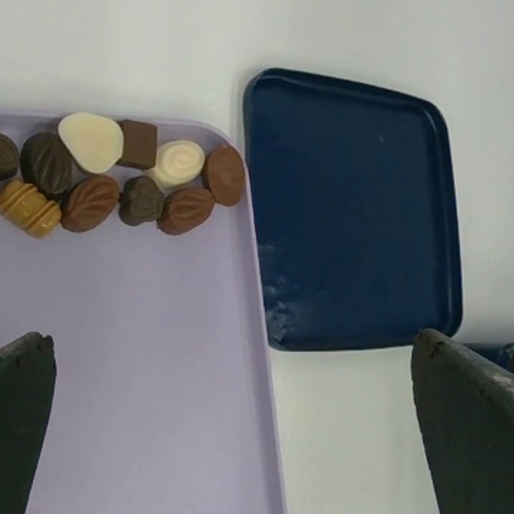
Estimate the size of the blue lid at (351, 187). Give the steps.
True span ≈ 19.1 cm
Edges: (342, 80), (366, 348)
Apparent span = √((366 − 342)² + (348 − 80)²) = 269 px
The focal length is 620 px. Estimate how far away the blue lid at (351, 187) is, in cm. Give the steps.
Depth = focal length × true span / apparent span = 620 × 19.1 / 269 = 44.0 cm
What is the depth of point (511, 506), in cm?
9.4
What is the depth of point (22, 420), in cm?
12.6
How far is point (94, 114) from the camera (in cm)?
34.5
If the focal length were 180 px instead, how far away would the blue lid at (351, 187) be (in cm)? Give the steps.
Depth = focal length × true span / apparent span = 180 × 19.1 / 269 = 12.8 cm
